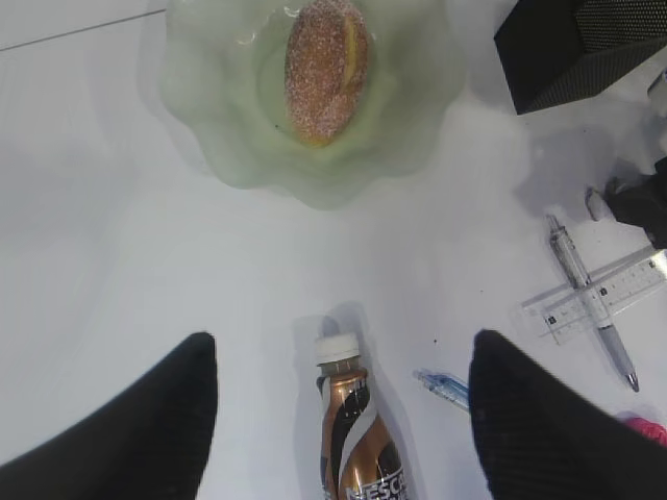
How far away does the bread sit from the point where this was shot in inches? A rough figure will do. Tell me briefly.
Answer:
Along the camera's viewing axis, the bread is 14 in out.
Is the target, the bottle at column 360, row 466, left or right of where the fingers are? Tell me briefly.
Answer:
To grasp the bottle at column 360, row 466, the jaws have to slide right.
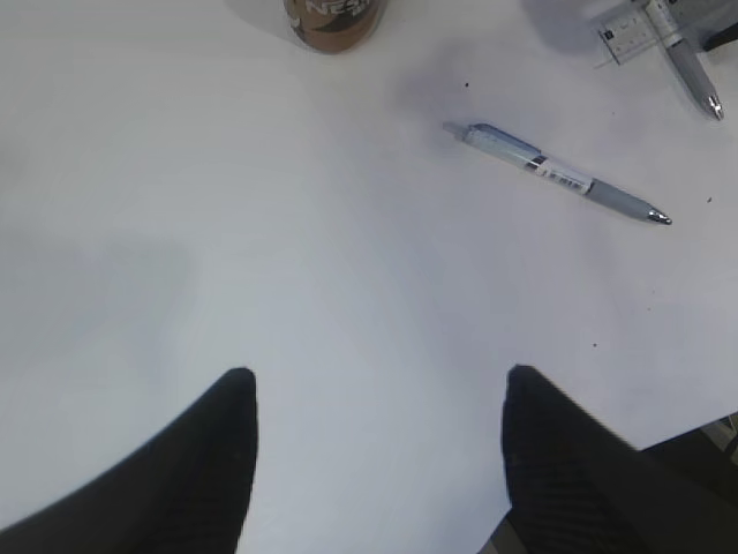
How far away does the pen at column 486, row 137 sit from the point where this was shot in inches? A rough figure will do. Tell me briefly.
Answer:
Along the camera's viewing axis, the pen at column 486, row 137 is 14 in out.
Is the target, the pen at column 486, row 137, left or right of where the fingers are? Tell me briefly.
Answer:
To grasp the pen at column 486, row 137, the jaws have to slide right.
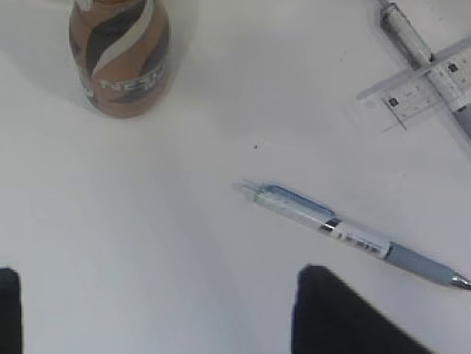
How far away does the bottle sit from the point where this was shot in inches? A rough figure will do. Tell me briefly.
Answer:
Along the camera's viewing axis, the bottle is 12 in out.
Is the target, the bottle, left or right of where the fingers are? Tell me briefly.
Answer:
To grasp the bottle, the jaws have to slide left.
